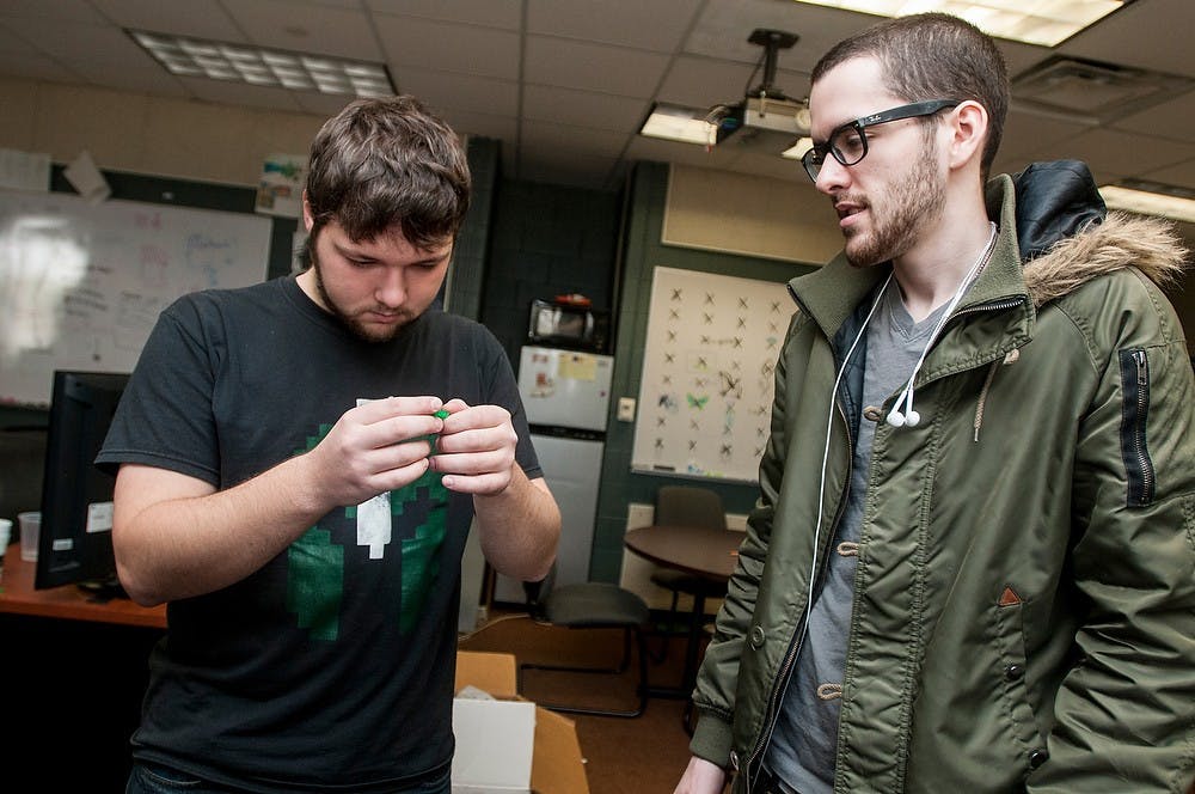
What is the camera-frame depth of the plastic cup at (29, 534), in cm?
222.5
